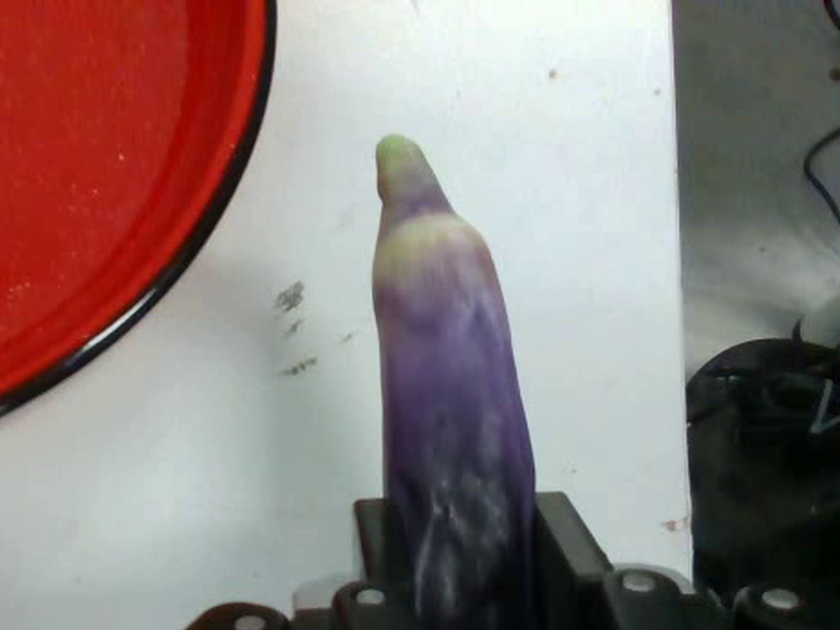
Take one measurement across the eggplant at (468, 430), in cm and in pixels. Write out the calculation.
Physical size ≈ 2.5 cm
Endpoints: (382, 438), (527, 426)
Size in the image = √((527 − 382)² + (438 − 426)²) = 145 px
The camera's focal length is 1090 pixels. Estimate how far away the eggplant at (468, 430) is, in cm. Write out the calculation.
Distance = focal length × physical size ÷ size in the image = 1090 × 2.5 ÷ 145 = 18.8 cm
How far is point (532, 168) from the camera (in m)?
0.317
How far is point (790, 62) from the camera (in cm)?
104.4
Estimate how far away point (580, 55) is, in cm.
32.9
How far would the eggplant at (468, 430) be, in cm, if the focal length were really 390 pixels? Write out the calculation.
Distance = focal length × physical size ÷ size in the image = 390 × 2.5 ÷ 145 = 6.7 cm
